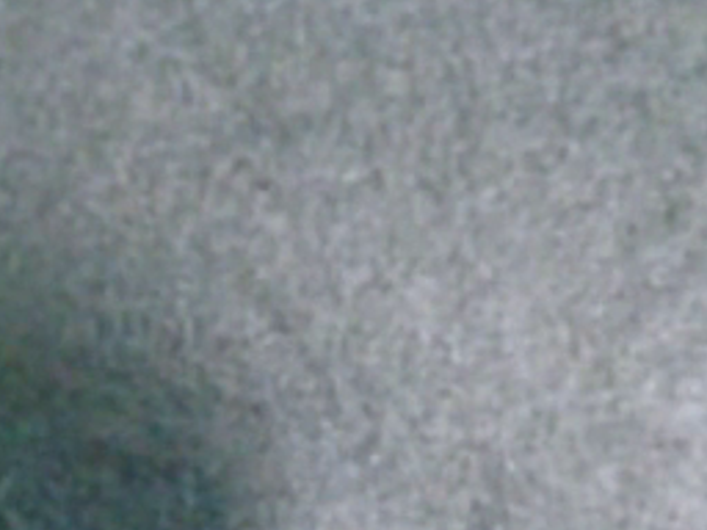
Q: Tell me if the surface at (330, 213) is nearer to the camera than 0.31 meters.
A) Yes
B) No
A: A
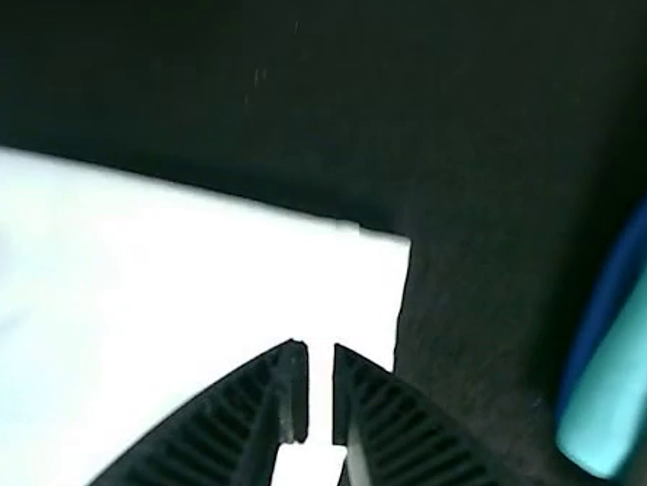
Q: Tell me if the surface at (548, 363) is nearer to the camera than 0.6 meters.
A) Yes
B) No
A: A
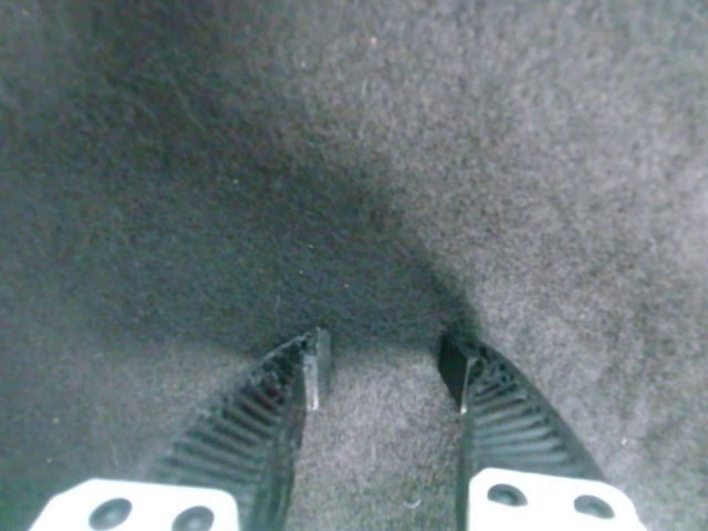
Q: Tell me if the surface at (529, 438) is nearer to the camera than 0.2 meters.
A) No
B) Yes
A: B
